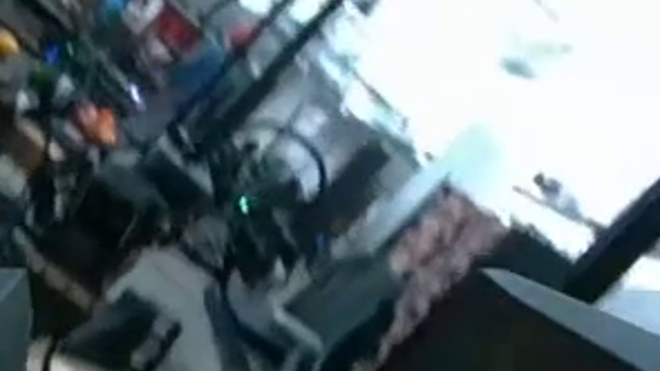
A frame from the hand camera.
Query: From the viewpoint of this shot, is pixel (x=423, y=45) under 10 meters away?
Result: yes
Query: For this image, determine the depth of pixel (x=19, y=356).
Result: about 0.10 meters
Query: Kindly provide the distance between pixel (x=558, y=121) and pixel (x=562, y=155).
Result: about 0.23 meters
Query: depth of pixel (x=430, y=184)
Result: about 4.85 meters
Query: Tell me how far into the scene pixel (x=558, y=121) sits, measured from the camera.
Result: about 4.88 meters
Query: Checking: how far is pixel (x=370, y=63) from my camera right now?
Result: about 4.70 meters
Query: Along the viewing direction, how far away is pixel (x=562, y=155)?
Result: about 4.97 meters
